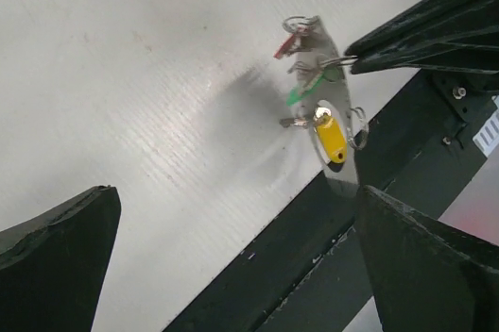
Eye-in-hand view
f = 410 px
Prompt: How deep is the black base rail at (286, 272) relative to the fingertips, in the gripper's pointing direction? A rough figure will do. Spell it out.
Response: Seventy-one millimetres

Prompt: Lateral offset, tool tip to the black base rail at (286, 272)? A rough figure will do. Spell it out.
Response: Forty-six millimetres to the right

